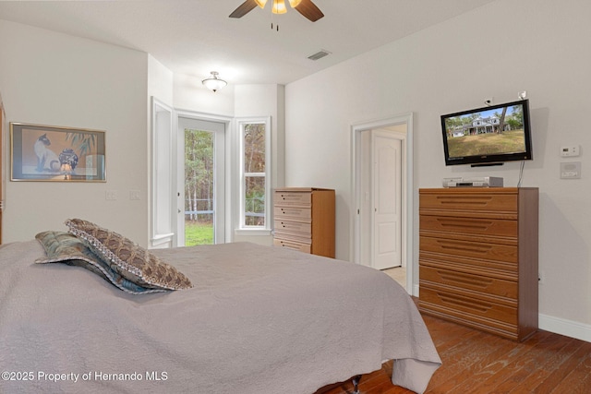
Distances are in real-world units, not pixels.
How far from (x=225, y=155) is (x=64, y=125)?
2.42 m

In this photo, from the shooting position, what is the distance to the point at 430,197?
10.9 feet

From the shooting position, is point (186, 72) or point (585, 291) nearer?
point (585, 291)

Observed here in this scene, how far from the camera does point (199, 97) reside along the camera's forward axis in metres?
5.43

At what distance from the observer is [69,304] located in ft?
3.72

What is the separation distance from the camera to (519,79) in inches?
122

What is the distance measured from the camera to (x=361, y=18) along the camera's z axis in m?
3.60

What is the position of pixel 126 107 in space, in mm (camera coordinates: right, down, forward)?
(-2087, -1103, 4336)

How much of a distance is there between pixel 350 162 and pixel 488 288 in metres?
2.36

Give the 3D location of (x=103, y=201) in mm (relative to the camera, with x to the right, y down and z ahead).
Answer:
(-2279, 55, 4188)

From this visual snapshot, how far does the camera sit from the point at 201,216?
18.7 ft

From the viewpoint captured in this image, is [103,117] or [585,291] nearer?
[585,291]

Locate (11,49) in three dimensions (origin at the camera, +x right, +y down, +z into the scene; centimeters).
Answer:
(-294, -153, 365)

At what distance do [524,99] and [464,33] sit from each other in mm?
963

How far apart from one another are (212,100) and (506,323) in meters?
4.79

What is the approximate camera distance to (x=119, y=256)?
52.7 inches

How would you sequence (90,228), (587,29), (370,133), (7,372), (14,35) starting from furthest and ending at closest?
1. (370,133)
2. (14,35)
3. (587,29)
4. (90,228)
5. (7,372)

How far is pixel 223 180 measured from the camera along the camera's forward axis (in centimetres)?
589

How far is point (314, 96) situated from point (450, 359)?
155 inches

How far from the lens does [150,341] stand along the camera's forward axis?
115 cm

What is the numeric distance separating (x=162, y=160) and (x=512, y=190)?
4.33m

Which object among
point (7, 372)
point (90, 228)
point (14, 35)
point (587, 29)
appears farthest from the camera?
point (14, 35)

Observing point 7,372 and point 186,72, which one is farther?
point 186,72
